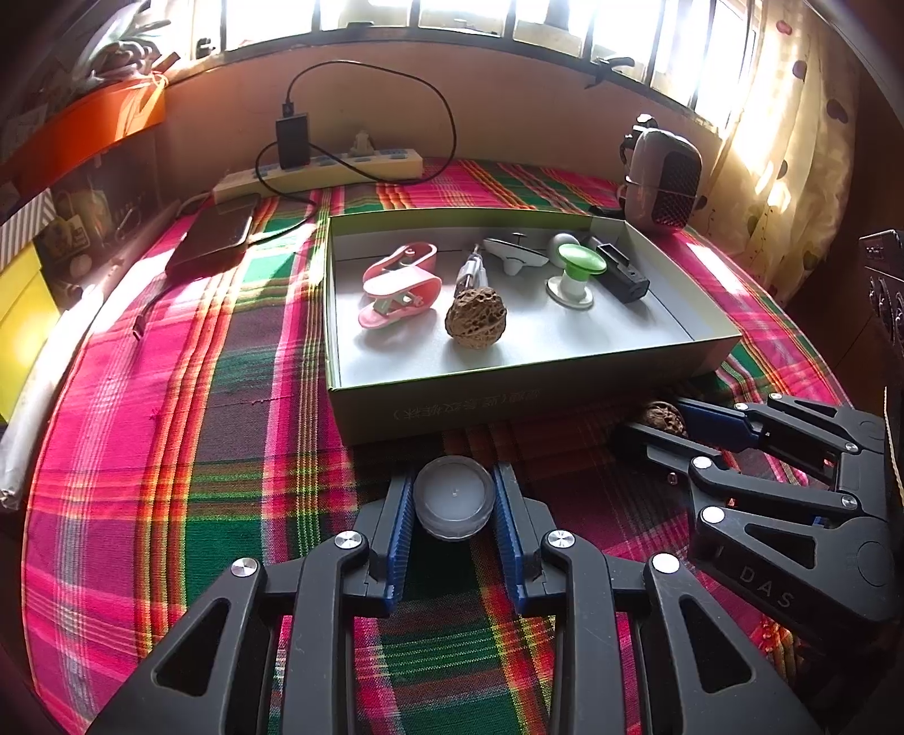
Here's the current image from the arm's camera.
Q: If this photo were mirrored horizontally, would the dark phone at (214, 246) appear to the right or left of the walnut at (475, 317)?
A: right
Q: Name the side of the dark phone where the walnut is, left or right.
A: right
